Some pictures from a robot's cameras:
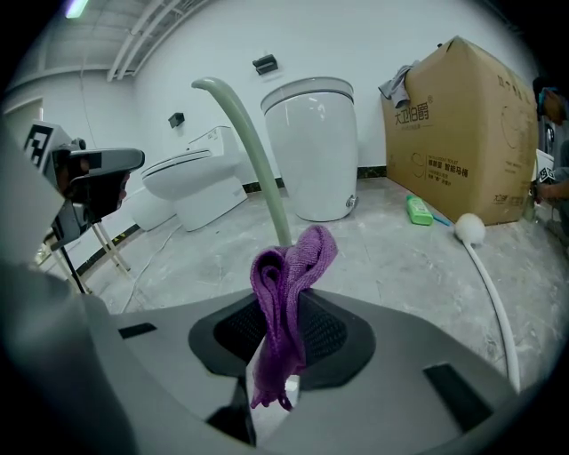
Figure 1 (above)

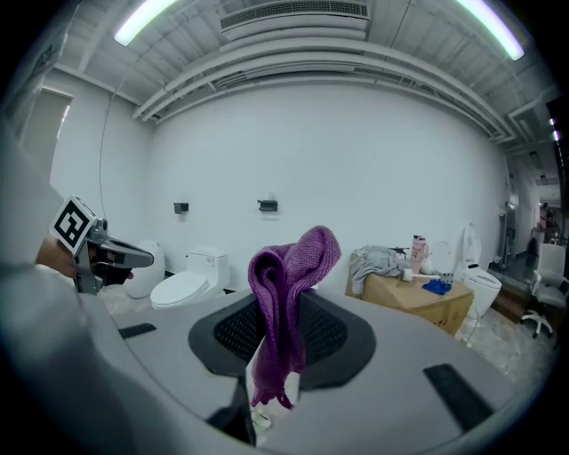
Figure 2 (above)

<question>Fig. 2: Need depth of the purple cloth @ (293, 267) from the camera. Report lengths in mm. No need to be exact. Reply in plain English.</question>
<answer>Roughly 88 mm from the viewpoint.</answer>
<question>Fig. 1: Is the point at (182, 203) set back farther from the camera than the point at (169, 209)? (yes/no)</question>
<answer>no</answer>
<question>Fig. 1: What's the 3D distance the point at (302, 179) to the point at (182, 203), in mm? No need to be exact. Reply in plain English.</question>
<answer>Roughly 707 mm in a straight line.</answer>
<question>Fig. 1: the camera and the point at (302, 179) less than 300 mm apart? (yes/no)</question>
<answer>no</answer>
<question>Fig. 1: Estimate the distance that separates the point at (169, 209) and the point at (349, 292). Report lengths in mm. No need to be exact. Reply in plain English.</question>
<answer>It comes to 1849 mm.</answer>
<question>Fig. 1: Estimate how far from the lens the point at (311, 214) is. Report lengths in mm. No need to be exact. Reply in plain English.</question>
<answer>524 mm, roughly.</answer>
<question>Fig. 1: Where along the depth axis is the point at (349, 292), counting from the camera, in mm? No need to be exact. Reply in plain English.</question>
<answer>258 mm from the camera.</answer>
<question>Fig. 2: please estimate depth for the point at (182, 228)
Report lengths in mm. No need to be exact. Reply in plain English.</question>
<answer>1454 mm, roughly.</answer>
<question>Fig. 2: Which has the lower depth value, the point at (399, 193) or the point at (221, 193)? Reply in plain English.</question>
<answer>The point at (399, 193) is closer to the camera.</answer>
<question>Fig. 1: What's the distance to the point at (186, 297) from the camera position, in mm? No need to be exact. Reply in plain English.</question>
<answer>I'd estimate 325 mm.</answer>
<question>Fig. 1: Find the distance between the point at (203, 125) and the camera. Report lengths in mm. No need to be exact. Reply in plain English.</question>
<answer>Maybe 1043 mm.</answer>
